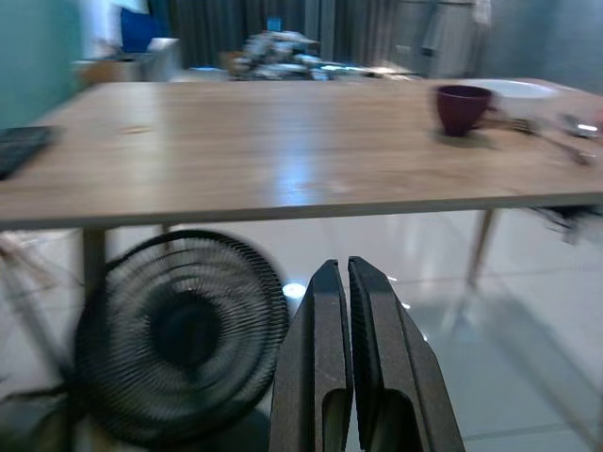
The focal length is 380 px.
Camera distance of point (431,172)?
0.457m, roughly.
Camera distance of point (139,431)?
0.502m, roughly.
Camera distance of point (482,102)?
0.542m, roughly.
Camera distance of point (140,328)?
0.504m, roughly.
